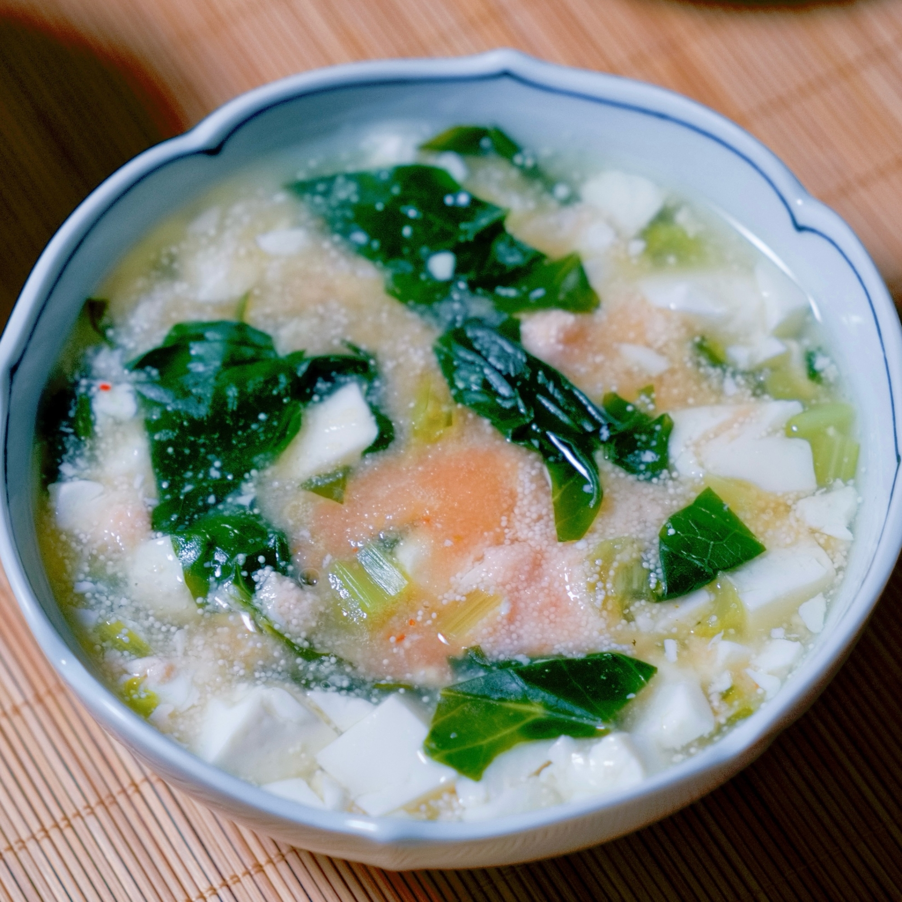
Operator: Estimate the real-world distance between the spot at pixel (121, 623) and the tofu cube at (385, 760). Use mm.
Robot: Going straight from the spot at pixel (121, 623) to the tofu cube at (385, 760) covers 51 mm.
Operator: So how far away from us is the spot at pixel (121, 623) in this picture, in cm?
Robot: Along the camera's viewing axis, the spot at pixel (121, 623) is 26.2 cm out.
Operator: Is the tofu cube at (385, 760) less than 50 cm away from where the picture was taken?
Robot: Yep
